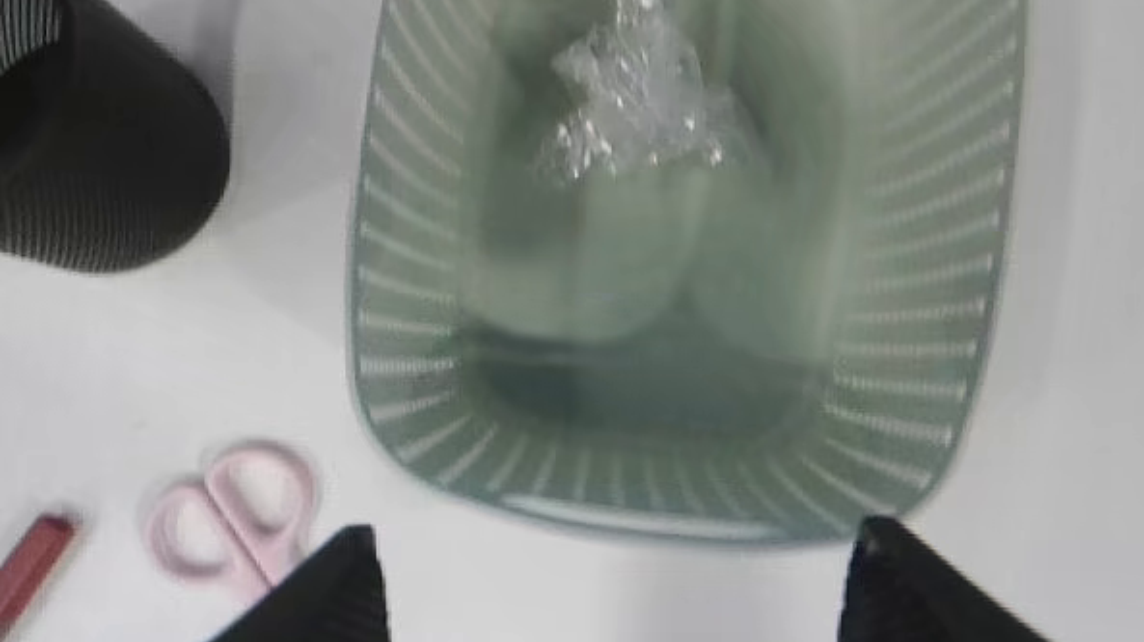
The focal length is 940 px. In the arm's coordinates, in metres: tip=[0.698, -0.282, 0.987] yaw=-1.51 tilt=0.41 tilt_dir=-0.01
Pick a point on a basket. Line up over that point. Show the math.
Basket: pixel (678, 484)
Going straight down, the gripper lands at: (585, 419)
Error right in the picture: about 0.024 m
Error up in the picture: about -0.013 m
Picture right, in the arm's axes = (cos(yaw), sin(yaw)) = (cos(-1.51), sin(-1.51)) = (0.061, -0.998)
Picture up, in the arm's axes = (-sin(yaw), cos(yaw)) = (0.998, 0.061)
Move = error right * picture right + error up * picture up = 0.024 * (0.061, -0.998) + (-0.013) * (0.998, 0.061) = (-0.012, -0.025) m
New position = tip + move = (0.698, -0.282) + (-0.012, -0.025) = (0.686, -0.307) m
Distance to move = sqrt((-0.012)^2 + (-0.025)^2) = 0.028 m
Lined up before moving (within 0.02 m)? 0.028 >= 0.02, so no
